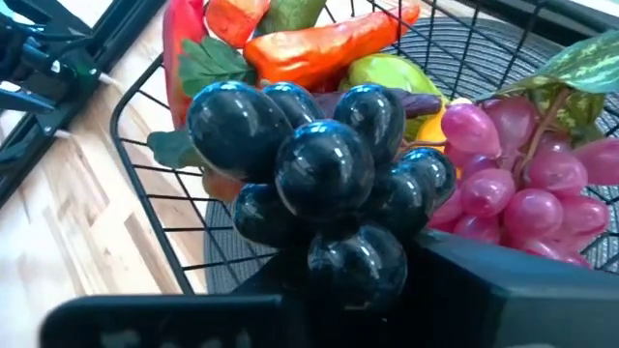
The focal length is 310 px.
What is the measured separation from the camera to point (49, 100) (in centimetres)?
44.3

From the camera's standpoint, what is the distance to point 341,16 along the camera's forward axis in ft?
1.076

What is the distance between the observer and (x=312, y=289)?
6.0cm

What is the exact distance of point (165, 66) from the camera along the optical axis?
0.217 m

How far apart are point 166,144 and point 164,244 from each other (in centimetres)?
6.9

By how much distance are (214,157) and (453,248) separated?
55 millimetres

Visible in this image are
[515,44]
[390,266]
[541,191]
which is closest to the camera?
[390,266]

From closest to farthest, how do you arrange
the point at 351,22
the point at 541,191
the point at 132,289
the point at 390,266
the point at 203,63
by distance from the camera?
1. the point at 390,266
2. the point at 541,191
3. the point at 203,63
4. the point at 351,22
5. the point at 132,289

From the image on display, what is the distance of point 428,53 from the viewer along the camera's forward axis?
265 mm

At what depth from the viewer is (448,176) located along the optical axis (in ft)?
0.281

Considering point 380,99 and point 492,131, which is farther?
point 492,131

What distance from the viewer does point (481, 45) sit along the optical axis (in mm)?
267

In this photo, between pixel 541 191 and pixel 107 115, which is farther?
pixel 107 115

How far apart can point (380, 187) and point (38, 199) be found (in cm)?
56.9

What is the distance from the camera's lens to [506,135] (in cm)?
12.7

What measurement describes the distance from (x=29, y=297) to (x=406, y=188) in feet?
1.772

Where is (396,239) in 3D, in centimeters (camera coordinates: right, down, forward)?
(1.8, 1.5, 7.1)

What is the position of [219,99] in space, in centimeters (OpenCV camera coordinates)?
(-2.1, -1.7, 6.8)

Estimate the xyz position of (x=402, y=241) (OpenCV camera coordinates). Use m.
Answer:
(0.022, 0.016, 0.078)

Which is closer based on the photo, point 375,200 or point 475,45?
point 375,200

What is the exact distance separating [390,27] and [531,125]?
14.0 cm

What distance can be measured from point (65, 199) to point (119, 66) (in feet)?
0.676

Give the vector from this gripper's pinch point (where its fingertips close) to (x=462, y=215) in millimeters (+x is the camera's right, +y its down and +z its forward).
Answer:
(50, -2, 19)

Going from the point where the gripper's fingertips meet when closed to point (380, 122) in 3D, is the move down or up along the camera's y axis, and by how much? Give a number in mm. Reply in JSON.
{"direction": "up", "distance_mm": 31}

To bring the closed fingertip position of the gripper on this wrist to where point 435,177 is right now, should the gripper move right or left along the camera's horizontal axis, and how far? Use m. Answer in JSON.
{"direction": "right", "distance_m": 0.021}

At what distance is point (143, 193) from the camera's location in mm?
200

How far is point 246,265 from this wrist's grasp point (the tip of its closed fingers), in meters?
0.214
